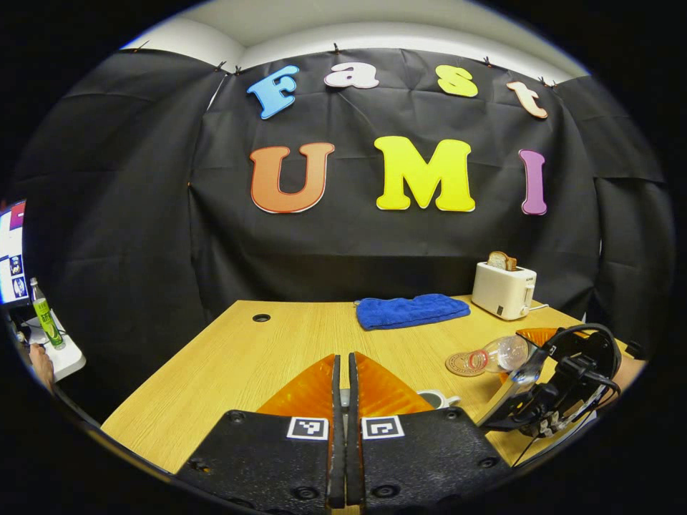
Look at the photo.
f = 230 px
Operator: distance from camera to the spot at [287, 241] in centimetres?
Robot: 71.2 cm.
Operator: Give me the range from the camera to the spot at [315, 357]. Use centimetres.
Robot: 41.6 cm.
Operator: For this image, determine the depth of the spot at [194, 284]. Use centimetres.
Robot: 71.2 cm.
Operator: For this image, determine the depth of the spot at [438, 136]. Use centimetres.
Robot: 63.4 cm.
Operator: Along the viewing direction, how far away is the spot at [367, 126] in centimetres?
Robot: 66.5 cm.
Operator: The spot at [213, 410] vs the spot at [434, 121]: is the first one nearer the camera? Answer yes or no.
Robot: Yes.
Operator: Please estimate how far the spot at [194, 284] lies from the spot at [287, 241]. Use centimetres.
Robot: 40.9 cm.
